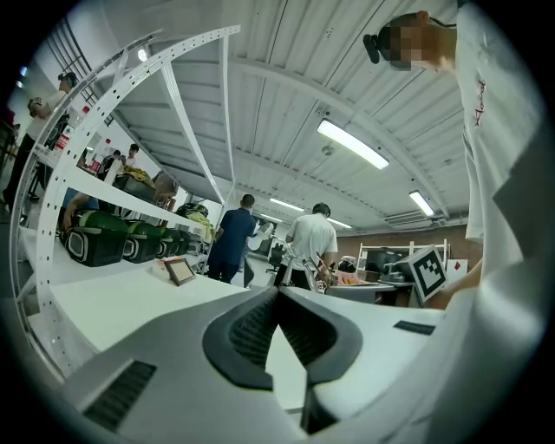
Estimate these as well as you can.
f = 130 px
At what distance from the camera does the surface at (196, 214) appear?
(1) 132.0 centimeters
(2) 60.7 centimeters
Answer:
(1)
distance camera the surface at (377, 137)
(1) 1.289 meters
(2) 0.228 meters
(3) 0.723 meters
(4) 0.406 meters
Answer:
(1)
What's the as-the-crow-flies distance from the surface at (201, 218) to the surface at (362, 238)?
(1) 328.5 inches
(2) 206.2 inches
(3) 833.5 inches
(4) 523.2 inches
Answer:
(2)
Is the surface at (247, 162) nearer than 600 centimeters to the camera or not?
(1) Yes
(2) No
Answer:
(1)
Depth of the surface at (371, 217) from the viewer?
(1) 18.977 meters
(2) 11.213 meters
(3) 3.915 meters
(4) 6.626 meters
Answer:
(3)
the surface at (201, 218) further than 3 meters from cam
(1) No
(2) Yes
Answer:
(1)
